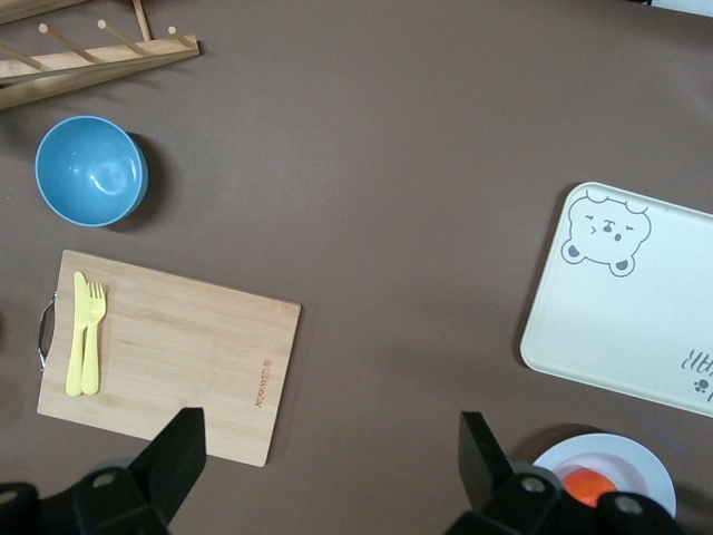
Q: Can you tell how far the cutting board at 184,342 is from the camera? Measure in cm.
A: The camera is 59.1 cm from the cutting board at 184,342.
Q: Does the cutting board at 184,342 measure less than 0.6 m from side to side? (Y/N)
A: Y
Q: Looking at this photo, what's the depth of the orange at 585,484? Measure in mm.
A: 586 mm.
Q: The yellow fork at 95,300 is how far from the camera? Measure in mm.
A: Estimated at 583 mm.
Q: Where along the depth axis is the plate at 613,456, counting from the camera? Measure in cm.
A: Close to 59.3 cm.
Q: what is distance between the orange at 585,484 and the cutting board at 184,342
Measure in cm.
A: 58.3 cm or so.
